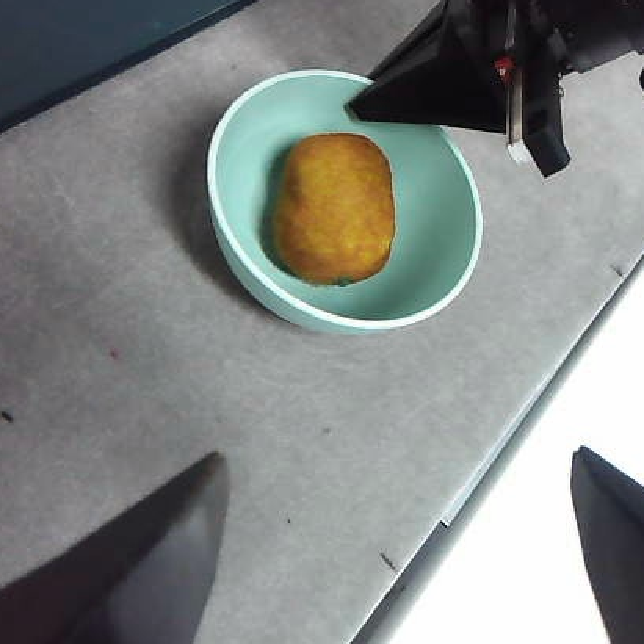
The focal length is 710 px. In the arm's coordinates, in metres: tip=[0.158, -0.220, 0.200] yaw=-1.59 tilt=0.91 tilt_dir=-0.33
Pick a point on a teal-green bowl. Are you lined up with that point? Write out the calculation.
Teal-green bowl: pixel (293, 105)
Going straight down, the gripper lands at: (233, 588)
Error right in the picture ~ -0.003 m
Error up in the picture ~ 0.195 m
Picture right, in the arm's axes = (cos(yaw), sin(yaw)) = (cos(-1.59), sin(-1.59)) = (-0.019, -1.000)
Picture up, in the arm's axes = (-sin(yaw), cos(yaw)) = (1.000, -0.019)
Move = error right * picture right + error up * picture up = -0.003 * (-0.019, -1.000) + 0.195 * (1.000, -0.019) = (0.195, -0.001) m
New position = tip + move = (0.158, -0.220) + (0.195, -0.001) = (0.353, -0.221) m
Distance to move = sqrt(0.195**2 + (-0.001)**2) = 0.195 m
Lined up (within 0.02 m)? 0.195 >= 0.02, so no
